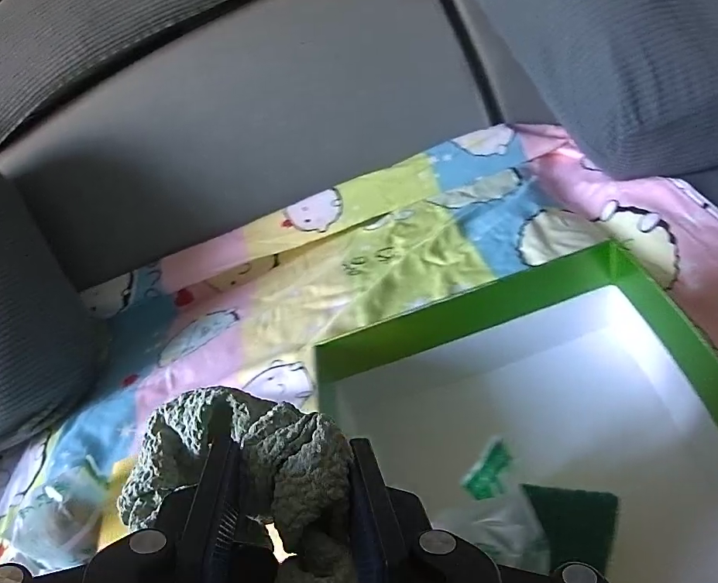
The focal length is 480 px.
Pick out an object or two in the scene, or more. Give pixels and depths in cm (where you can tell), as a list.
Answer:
- sofa (216, 58): 52.1 cm
- sheet (372, 243): 50.5 cm
- box (713, 366)
- cloth (262, 430): 11.1 cm

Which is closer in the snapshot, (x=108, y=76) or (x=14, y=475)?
(x=14, y=475)

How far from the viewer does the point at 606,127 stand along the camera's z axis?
1.307 feet

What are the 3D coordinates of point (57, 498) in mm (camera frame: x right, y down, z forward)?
(-214, 148, 270)

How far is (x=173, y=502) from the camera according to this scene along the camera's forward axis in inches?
3.42

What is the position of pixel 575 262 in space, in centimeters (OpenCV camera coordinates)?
(13.2, -1.9, 27.0)

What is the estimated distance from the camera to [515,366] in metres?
0.302

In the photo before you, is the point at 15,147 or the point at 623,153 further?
the point at 15,147

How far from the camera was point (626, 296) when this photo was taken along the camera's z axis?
0.867ft

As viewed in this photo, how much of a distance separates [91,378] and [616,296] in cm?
53.9

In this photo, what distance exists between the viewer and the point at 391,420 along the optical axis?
0.302 meters

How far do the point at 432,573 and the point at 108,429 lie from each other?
17.34 inches

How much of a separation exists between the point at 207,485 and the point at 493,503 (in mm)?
102

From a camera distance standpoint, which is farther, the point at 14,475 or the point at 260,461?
the point at 14,475

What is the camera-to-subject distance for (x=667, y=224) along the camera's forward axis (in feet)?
1.235

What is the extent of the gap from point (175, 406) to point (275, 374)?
26.9 centimetres

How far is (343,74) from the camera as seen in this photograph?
543mm

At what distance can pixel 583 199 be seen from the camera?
1.564 ft
